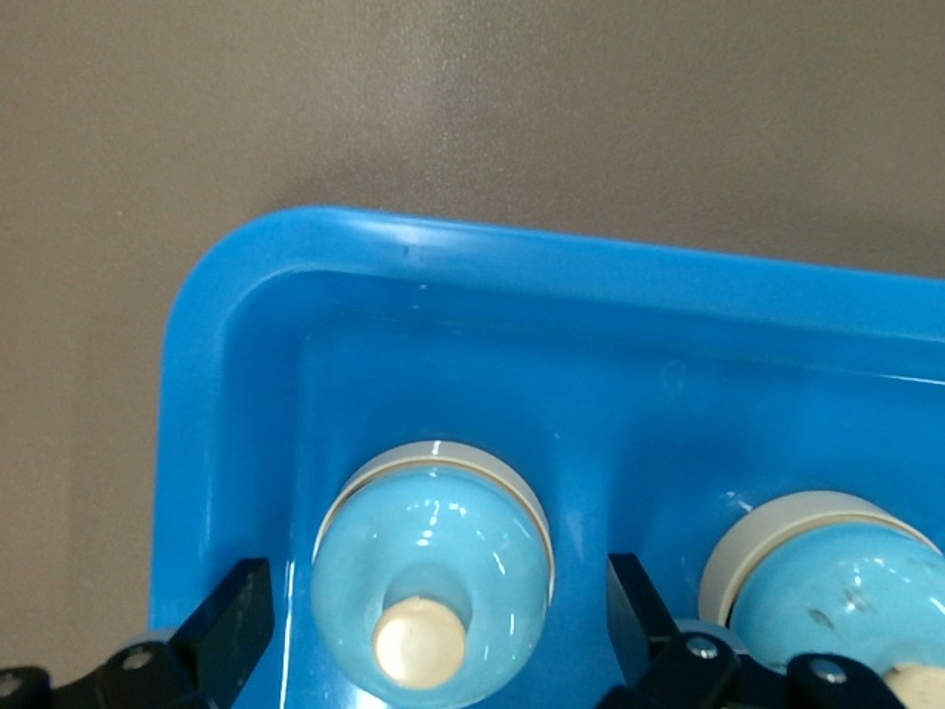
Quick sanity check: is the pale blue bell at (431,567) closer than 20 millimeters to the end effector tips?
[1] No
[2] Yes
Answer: 1
